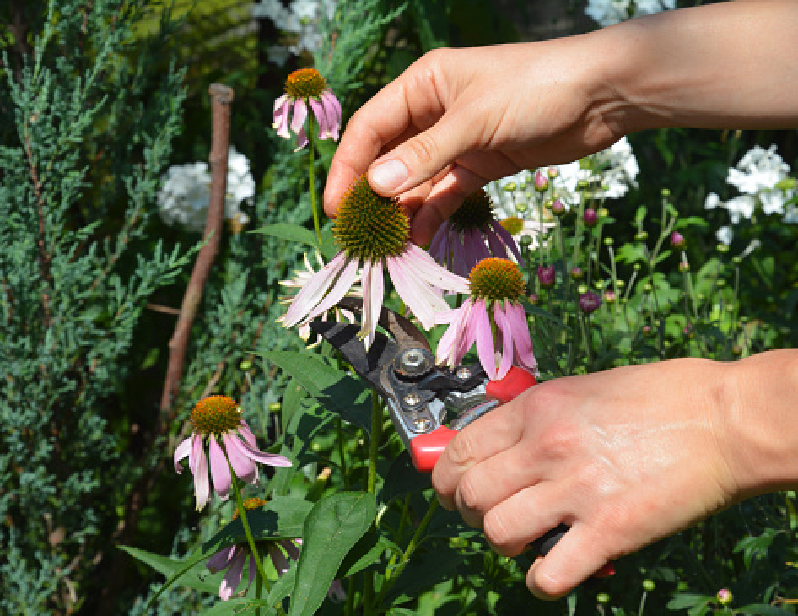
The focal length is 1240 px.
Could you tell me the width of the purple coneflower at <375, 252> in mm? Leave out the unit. 83
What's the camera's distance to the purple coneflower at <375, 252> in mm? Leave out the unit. 611
